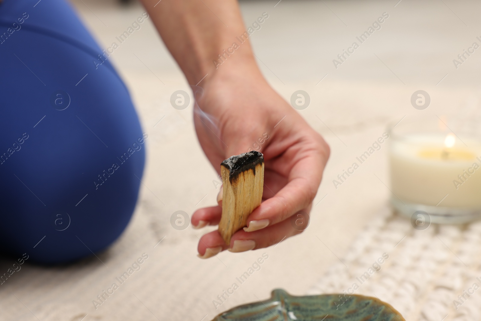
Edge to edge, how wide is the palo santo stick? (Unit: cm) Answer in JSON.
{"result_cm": 2.2}
